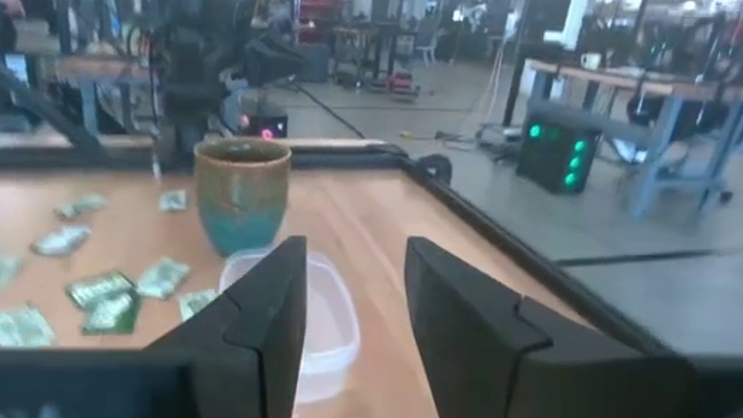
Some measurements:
**If the picture loses rows of pixels from its bottom, does the mug outlast the packets at pixel column 106, row 289?**
yes

**Counting items across the picture from one side, which side, right or left, should you count from for the packets at pixel column 106, row 289 to be counted before the mug?**
left

**If a scanner read the photo column by column starting from the right, which would it reach first: the packets at pixel column 106, row 289 or the mug?**
the mug

**If you convert top-origin pixel y to y-up coordinates using y' = height - y, which has the smaller y', the packets at pixel column 106, row 289 or the mug?**
the packets

